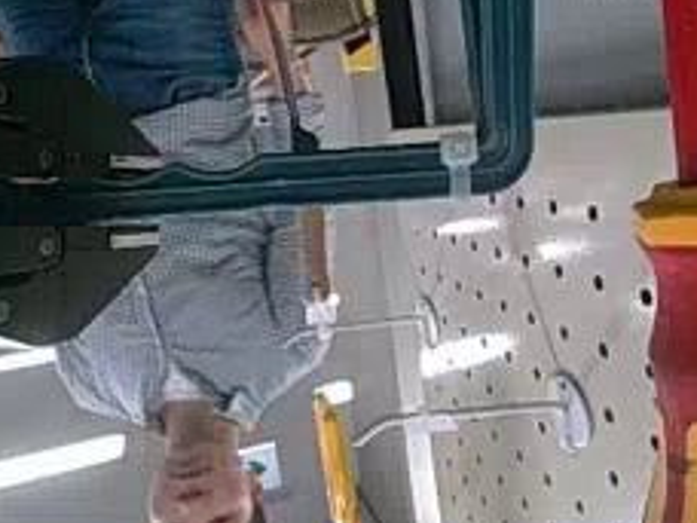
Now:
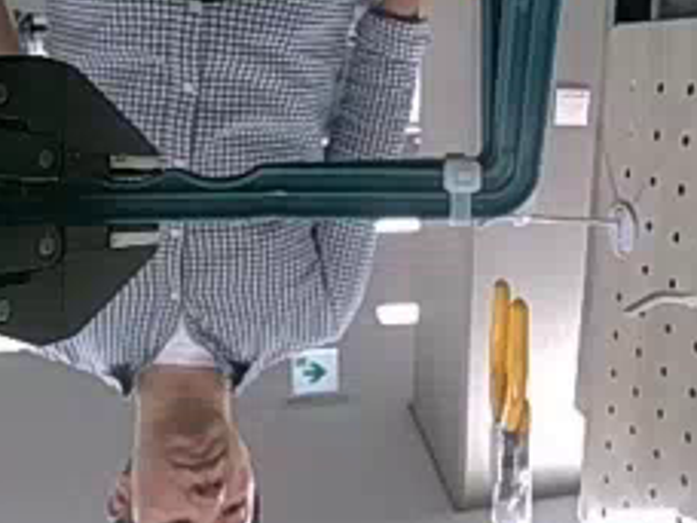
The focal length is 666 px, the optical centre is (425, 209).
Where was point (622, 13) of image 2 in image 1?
[398, 120]
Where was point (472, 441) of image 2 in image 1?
[421, 515]
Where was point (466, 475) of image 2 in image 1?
out of view
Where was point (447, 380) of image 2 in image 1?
[388, 456]
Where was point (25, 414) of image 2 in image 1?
out of view
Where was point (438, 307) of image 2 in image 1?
[369, 382]
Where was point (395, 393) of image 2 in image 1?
hidden
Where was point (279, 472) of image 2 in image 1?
out of view
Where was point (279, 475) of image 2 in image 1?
out of view
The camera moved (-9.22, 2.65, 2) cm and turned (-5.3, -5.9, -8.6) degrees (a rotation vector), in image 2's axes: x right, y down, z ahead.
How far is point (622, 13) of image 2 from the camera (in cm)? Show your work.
In image 1: (398, 120)
Lens distortion: small
Corrected for the turn = (398, 120) rotated by (5.3, 5.9, 8.6) degrees = (485, 58)
Parallax in x = 485 - 622 = -137 px
Pixels from centre = 485 - 425 = 60 px
Depth = (focal length * move right - pixels from centre * move ahead) / parallax = (666 * (-9.22) - 60 * 2) / (-137) = (-6140.52 - 120) / (-137) = -6260.52 / (-137) = 45.7 cm
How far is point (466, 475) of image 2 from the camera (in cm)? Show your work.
In image 1: out of view, so can't triangulate
Depth by eye: about 267.3 cm
